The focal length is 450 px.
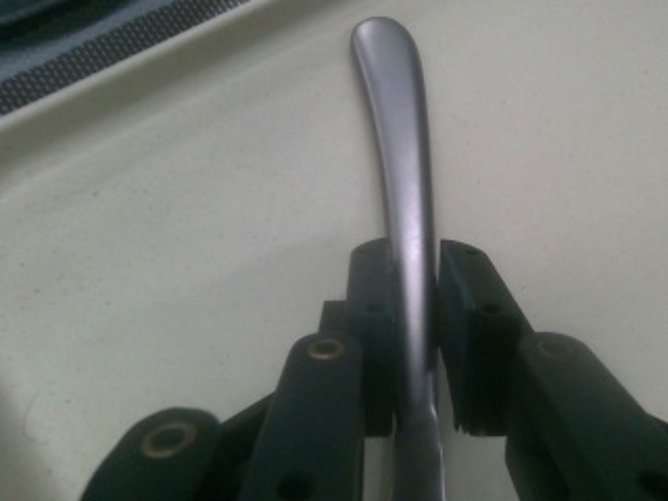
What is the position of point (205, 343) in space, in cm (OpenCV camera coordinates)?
(-3.1, 2.3, 11.4)

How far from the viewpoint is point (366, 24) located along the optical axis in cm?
11.9

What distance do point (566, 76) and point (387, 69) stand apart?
65mm

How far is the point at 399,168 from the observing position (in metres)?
0.105

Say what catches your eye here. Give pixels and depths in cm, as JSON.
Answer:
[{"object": "metal utensil handle", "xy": [395, 157], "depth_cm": 10.6}]

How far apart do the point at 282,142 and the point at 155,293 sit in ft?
0.168

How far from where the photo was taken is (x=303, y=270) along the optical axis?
11.9 centimetres

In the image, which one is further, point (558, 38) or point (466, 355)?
point (558, 38)

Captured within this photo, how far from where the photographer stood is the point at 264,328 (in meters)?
0.115

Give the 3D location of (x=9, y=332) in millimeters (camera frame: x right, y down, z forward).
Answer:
(-76, 19, 113)

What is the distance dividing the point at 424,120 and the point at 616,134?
67 millimetres

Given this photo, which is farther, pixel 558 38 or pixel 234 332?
pixel 558 38

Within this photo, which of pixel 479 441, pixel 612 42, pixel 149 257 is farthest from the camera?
pixel 612 42

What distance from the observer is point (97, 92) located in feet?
0.385

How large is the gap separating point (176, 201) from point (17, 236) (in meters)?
0.038

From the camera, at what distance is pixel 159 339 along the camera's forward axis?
11.4 cm

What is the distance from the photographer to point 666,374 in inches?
4.55

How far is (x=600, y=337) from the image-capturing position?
0.117m
